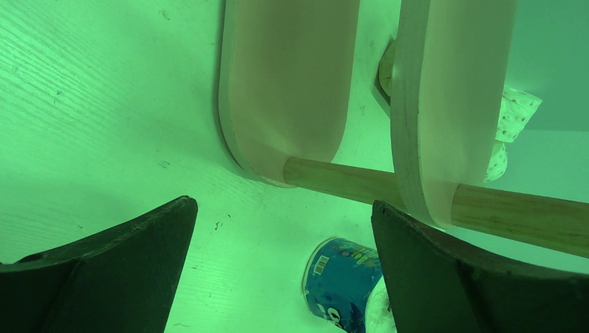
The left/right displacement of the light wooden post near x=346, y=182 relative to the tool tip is 49 mm to the right.
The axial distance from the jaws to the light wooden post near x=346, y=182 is 68 mm.
